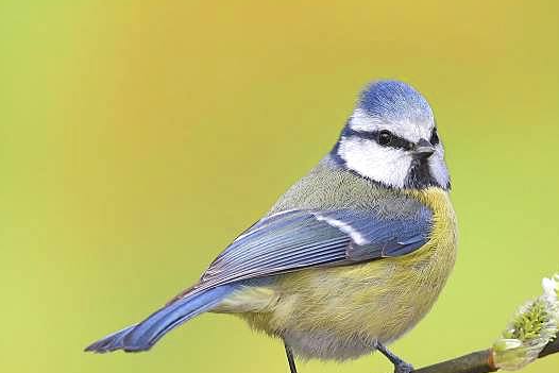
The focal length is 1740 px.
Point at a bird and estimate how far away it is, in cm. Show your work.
Location: (338, 249)
Edges: (89, 351), (443, 150)
Apparent size = sqrt((443 - 89)**2 + (351 - 150)**2) = 407 px
Actual size ~ 10.5 cm
Distance = focal length * actual size / apparent size = 1740 * 10.5 / 407 = 44.9 cm
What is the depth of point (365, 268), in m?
0.45
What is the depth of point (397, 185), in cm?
48.2
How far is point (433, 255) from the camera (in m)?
0.46
